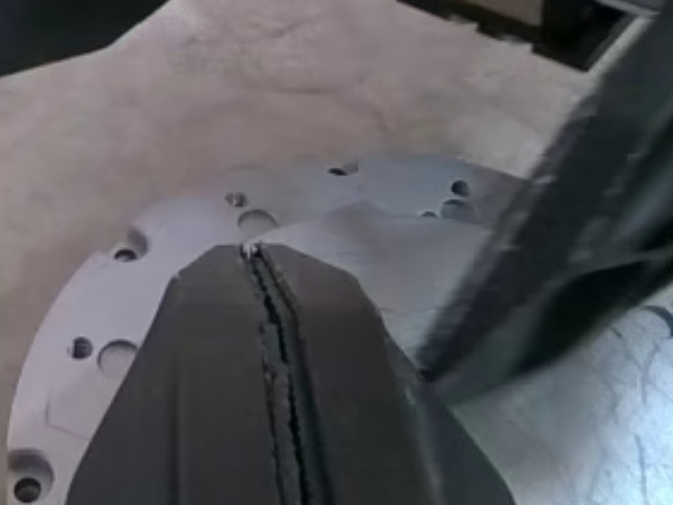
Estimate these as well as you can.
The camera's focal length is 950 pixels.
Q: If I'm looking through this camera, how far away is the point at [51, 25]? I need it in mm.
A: 126 millimetres.
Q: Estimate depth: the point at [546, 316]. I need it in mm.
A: 95 millimetres.
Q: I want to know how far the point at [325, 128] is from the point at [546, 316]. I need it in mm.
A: 92 millimetres.
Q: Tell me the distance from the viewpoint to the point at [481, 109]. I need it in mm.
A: 189 millimetres.
